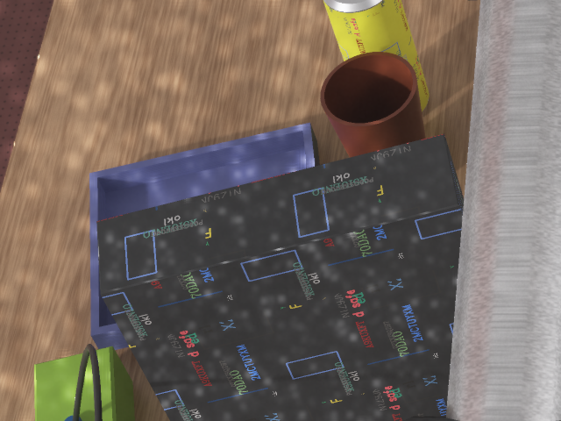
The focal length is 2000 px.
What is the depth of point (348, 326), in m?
1.15
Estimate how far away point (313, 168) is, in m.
1.12
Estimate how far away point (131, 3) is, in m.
1.67
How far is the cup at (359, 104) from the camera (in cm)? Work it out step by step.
Real size ≈ 6.6 cm
Opposite edges: (326, 113), (418, 89)
Apparent size = √((418 − 326)² + (113 − 89)²) = 95 px
Distance from the camera = focal length × real size ÷ apparent size = 2000 × 6.6 ÷ 95 = 138.9 cm
